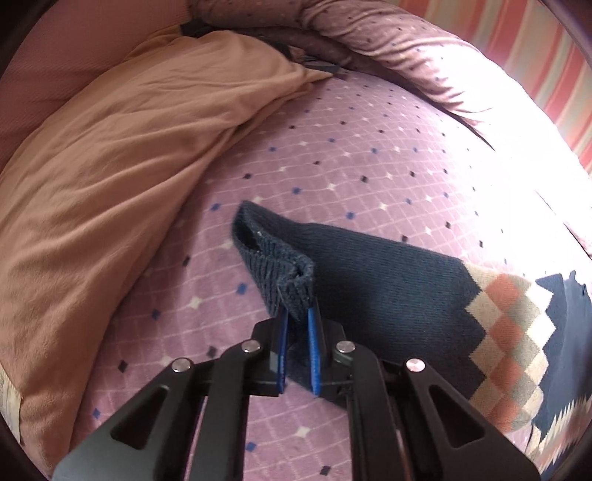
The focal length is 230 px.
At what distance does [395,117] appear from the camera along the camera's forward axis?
29.0 cm

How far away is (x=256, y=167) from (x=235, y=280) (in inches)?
4.59

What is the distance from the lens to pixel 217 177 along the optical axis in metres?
0.201

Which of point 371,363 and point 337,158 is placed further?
point 337,158

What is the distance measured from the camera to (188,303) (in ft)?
0.471

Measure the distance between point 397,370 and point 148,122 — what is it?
238 millimetres

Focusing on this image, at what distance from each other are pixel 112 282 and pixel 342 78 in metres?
0.478

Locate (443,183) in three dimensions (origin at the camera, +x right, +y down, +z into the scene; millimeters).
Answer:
(185, -75, 236)

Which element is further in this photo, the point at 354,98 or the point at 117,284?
the point at 354,98

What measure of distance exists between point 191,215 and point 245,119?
0.130 m

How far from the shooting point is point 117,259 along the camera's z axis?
4.70 inches

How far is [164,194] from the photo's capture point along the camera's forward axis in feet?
0.502

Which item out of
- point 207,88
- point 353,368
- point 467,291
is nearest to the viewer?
point 353,368

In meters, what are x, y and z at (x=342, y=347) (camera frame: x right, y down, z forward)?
(0.016, 0.037, 0.074)

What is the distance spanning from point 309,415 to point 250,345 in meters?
0.087

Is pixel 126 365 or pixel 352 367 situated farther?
pixel 126 365

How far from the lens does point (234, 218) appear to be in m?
0.175

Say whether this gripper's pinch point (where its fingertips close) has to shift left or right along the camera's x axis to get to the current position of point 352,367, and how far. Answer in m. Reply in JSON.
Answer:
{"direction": "right", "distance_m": 0.018}

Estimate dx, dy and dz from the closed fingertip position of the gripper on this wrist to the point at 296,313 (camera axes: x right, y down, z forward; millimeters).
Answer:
(0, -2, -27)

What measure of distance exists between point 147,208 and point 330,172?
0.170 m

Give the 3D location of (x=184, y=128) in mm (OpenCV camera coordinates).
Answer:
(-98, -101, 165)

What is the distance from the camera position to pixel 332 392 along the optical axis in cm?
6.2

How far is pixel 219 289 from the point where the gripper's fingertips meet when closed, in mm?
57

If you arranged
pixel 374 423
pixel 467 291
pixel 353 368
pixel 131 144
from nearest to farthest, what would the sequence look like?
pixel 374 423
pixel 353 368
pixel 131 144
pixel 467 291

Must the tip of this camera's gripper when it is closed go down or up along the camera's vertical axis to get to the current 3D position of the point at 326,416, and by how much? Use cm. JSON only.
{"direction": "down", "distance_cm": 7.7}

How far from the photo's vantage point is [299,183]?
0.207 meters

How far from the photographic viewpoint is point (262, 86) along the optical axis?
0.223m
